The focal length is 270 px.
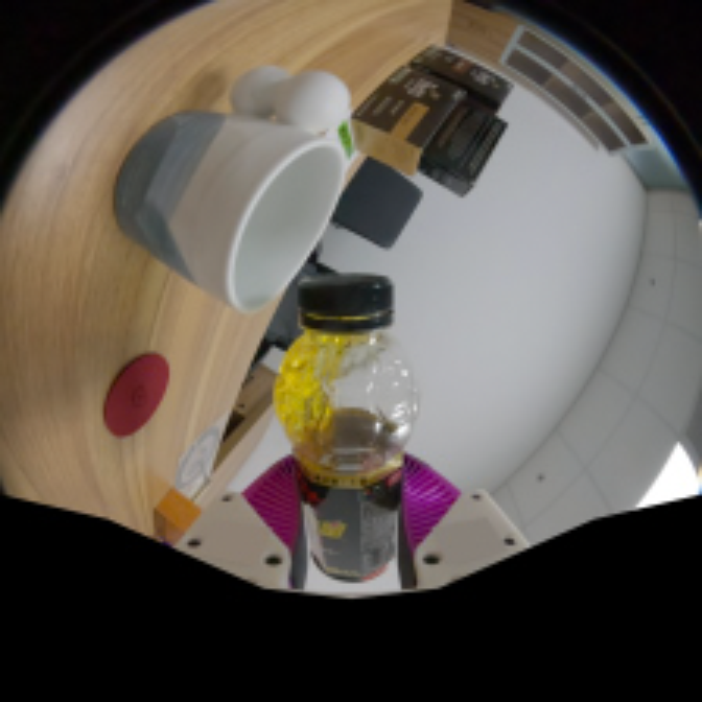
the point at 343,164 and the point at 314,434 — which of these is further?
the point at 343,164

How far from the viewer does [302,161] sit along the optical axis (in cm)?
10.9

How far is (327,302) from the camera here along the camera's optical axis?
0.088 meters

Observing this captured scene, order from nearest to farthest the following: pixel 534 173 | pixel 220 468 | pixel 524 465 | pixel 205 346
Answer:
pixel 205 346 < pixel 220 468 < pixel 534 173 < pixel 524 465

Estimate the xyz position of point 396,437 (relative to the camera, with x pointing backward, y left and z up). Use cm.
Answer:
(-9.3, -1.6, -3.1)

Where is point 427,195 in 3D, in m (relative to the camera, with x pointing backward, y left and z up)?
(-1.326, -0.422, 0.864)

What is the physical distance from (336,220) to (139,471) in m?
1.223

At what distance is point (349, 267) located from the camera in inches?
59.03

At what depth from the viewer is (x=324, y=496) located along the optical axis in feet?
0.334

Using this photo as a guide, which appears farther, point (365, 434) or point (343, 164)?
point (343, 164)

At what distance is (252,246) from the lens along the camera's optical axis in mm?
137

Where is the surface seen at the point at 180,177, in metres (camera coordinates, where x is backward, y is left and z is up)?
(-0.069, 0.063, 0.063)

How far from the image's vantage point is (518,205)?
4.132 feet

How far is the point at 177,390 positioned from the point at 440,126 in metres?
0.437

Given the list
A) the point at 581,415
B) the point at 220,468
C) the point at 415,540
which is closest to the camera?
the point at 415,540

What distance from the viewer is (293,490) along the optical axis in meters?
0.104

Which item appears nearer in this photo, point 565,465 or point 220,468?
point 220,468

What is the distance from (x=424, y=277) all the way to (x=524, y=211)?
2.666 ft

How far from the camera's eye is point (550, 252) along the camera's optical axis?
1318 mm

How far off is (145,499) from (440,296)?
1.567 m

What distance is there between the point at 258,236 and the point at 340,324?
0.092 metres

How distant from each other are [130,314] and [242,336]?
25.1cm

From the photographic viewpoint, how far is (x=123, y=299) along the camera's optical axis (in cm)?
12.5
